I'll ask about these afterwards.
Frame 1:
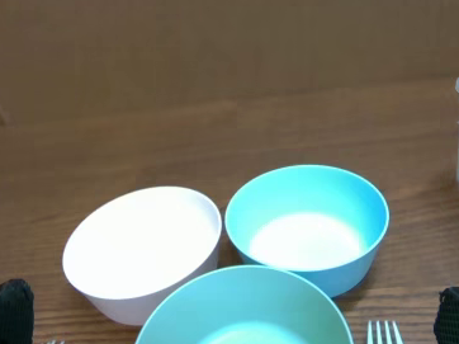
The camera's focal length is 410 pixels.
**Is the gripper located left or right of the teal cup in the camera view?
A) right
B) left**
B)

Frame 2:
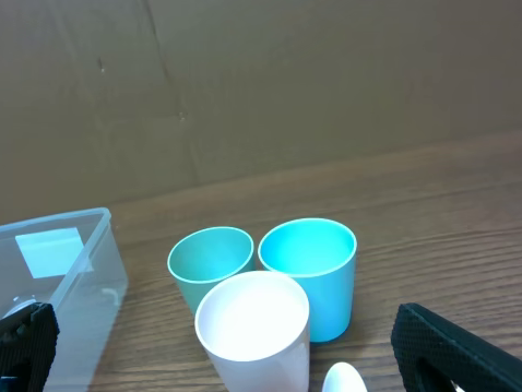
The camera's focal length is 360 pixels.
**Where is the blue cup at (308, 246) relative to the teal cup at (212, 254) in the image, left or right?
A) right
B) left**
A)

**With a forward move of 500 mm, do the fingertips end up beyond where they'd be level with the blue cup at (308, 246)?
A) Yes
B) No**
A)

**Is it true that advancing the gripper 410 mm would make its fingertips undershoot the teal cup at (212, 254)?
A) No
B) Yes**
A)

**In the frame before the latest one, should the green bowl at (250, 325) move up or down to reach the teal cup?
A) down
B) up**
B)

